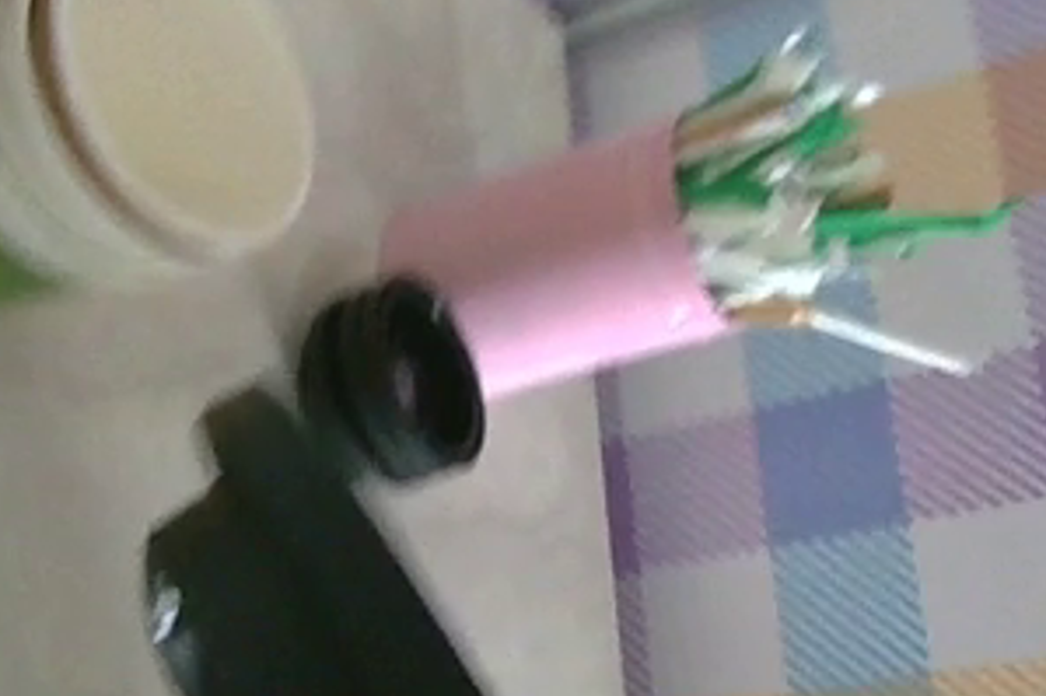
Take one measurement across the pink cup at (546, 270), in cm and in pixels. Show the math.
Real size: about 9.8 cm
Edges: (518, 173), (577, 375)
Size in the image = sqrt((577 - 518)^2 + (375 - 173)^2) = 210 px
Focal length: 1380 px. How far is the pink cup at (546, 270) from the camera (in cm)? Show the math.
Distance from the camera = focal length * real size / size in the image = 1380 * 9.8 / 210 = 64.4 cm
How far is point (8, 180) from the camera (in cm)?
33.2
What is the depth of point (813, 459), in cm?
83.8
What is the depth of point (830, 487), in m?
0.830
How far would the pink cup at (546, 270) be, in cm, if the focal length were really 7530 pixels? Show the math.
Distance from the camera = focal length * real size / size in the image = 7530 * 9.8 / 210 = 351.4 cm
